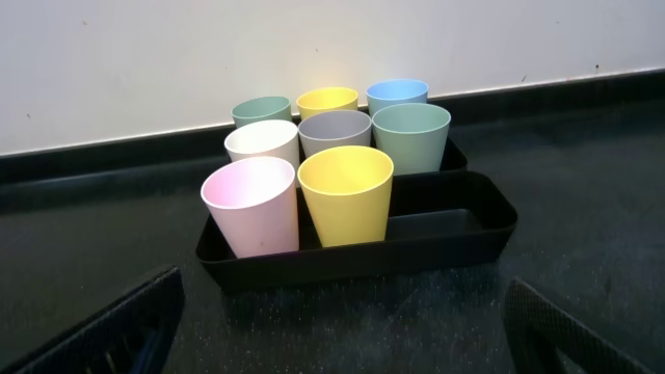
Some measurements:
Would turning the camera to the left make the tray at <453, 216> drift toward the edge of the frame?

yes

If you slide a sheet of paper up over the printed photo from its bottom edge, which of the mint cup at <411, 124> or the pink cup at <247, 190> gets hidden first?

the pink cup

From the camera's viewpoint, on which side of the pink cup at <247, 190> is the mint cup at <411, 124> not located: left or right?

left

